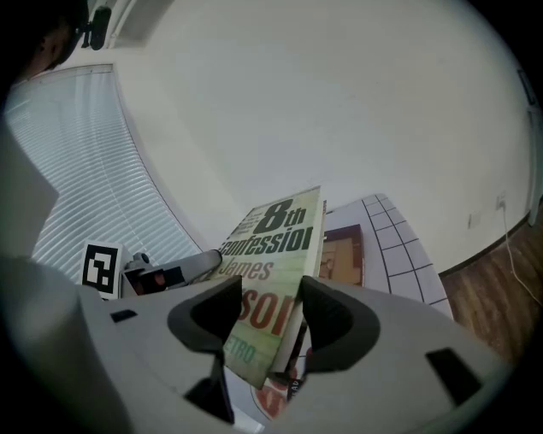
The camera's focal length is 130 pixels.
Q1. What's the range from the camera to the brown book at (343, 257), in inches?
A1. Maybe 9.5 in.

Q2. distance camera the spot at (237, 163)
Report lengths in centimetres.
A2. Roughly 54.4 cm.

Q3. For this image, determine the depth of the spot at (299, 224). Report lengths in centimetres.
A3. I'd say 12.8 cm.

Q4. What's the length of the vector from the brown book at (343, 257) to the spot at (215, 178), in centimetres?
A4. It comes to 63.6 cm.

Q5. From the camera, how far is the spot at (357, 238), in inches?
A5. Around 10.1 in.

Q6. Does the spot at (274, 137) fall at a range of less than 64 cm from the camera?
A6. Yes

